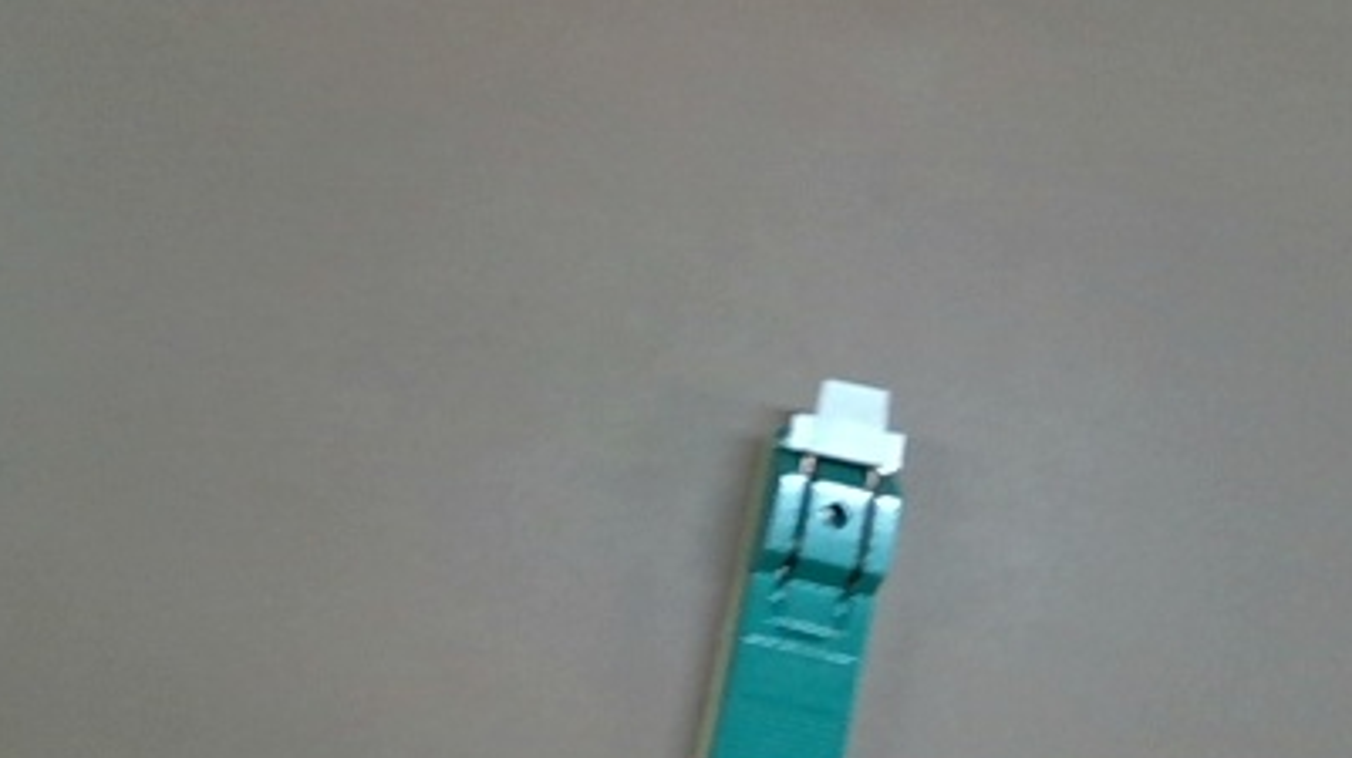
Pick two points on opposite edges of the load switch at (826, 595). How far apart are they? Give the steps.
Physical span ≈ 4.7 cm
Endpoints: (737, 574), (875, 607)
Span in pixels = √((875 − 737)² + (607 − 574)²) = 142 px
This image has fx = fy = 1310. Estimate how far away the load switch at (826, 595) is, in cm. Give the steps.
Distance = focal length × physical span / span in pixels = 1310 × 4.7 / 142 = 43.4 cm
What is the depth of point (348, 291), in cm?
47.5
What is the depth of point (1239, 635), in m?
0.48
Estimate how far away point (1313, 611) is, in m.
0.48
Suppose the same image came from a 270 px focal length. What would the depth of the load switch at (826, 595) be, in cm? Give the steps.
Distance = focal length × physical span / span in pixels = 270 × 4.7 / 142 = 8.9 cm
